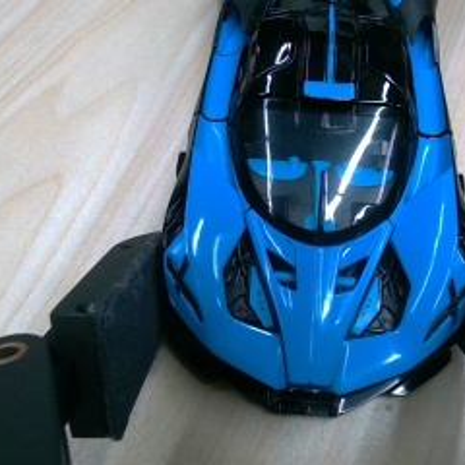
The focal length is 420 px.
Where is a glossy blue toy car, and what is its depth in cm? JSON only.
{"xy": [318, 233], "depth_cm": 9.1}
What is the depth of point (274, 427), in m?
0.10
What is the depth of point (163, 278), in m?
0.09
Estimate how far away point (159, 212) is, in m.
0.12
